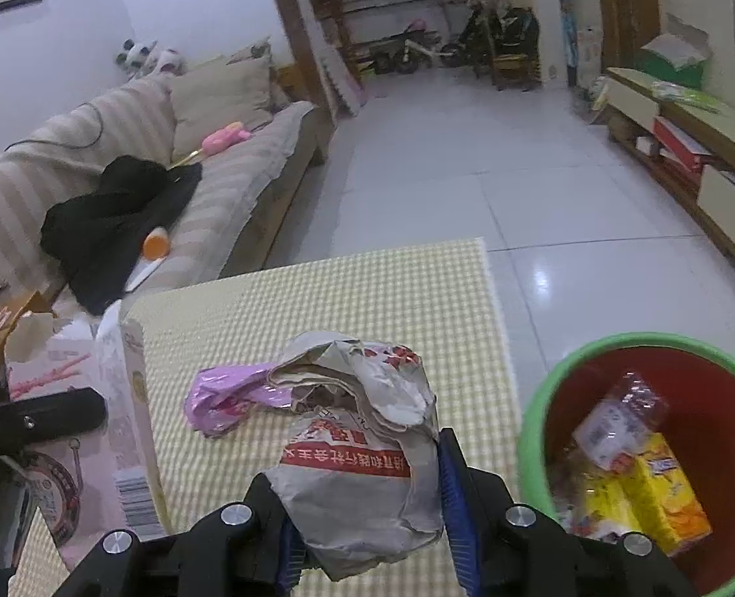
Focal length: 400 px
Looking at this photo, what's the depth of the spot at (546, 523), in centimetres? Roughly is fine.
It's roughly 7 cm from the lens.
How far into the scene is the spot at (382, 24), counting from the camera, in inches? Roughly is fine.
It's about 150 in away.
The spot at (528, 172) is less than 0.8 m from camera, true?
no
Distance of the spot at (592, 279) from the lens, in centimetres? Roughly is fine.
Approximately 102 cm.
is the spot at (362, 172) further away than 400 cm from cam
no
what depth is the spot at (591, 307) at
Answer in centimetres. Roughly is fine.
The camera is 94 cm from the spot at (591, 307).
